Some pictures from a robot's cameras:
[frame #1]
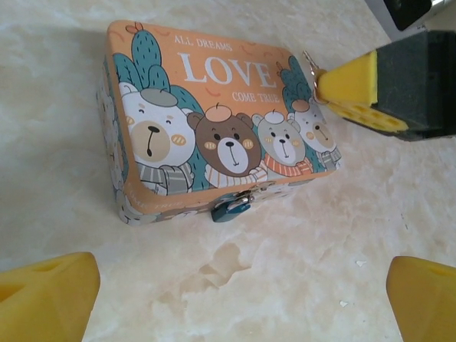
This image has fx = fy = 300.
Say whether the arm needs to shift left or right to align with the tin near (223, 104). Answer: left
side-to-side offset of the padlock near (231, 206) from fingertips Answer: left: 0.3 inches
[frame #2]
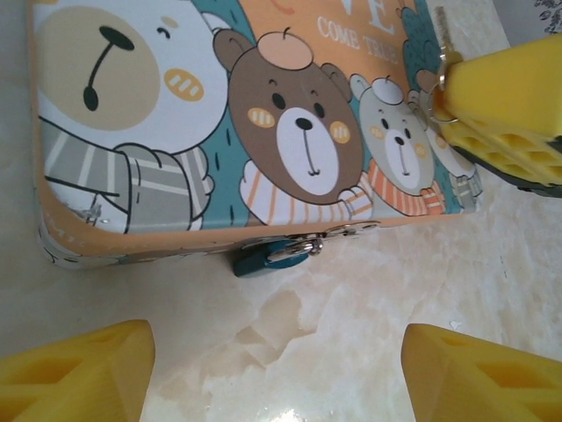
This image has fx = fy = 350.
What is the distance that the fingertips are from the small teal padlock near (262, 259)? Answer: about 1.6 inches
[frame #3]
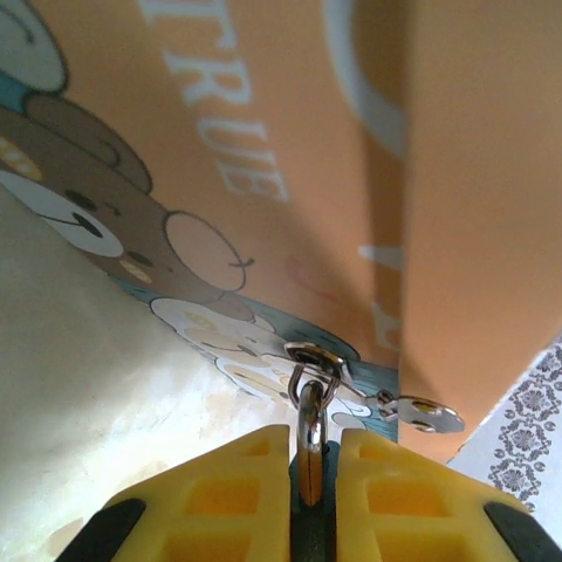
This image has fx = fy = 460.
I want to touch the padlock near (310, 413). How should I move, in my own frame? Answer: left: 0.0 inches, up: 0.5 inches, back: 0.1 inches
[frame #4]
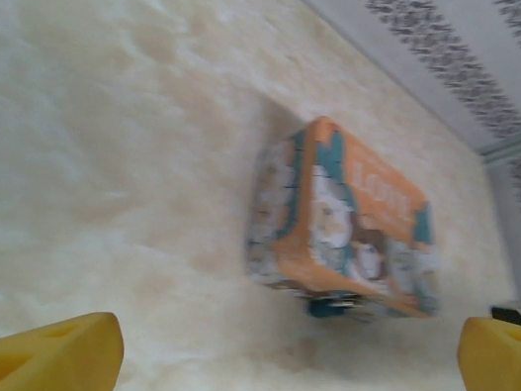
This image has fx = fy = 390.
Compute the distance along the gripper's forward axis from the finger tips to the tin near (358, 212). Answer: about 7.9 inches
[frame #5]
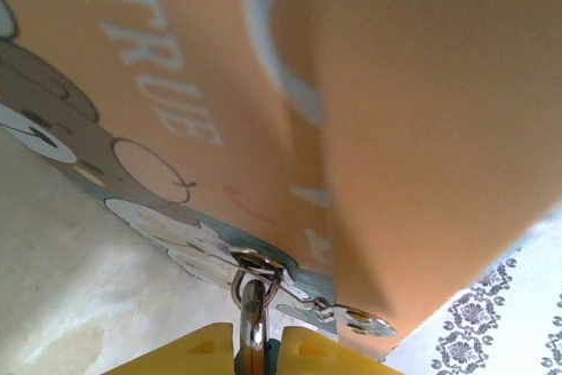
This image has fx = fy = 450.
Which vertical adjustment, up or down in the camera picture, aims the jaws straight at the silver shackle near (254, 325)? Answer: up
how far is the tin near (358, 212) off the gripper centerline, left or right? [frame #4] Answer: right: 2.1 inches
